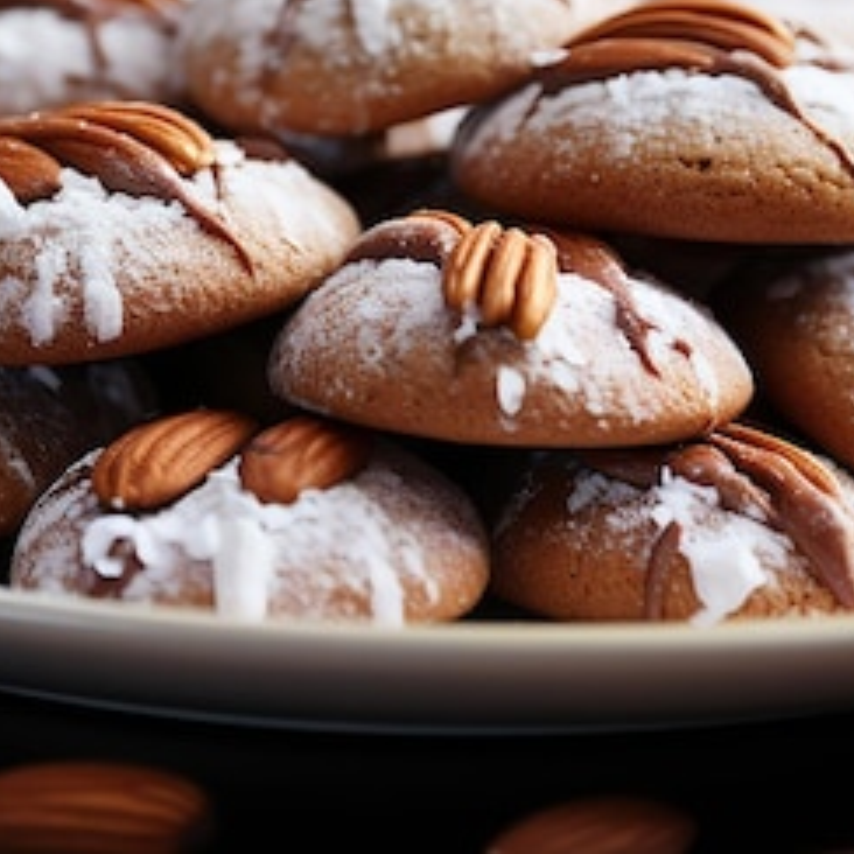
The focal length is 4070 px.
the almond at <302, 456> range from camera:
42 centimeters
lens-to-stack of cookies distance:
42 centimeters
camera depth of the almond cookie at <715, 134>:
44 centimeters
